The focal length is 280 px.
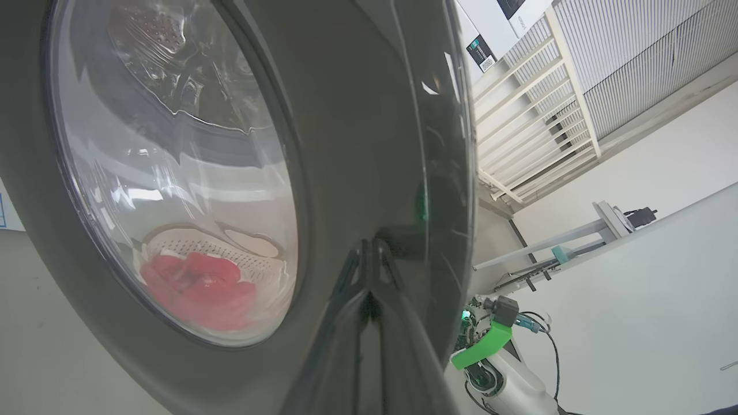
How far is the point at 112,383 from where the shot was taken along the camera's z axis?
0.483 meters

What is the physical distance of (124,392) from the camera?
488 millimetres
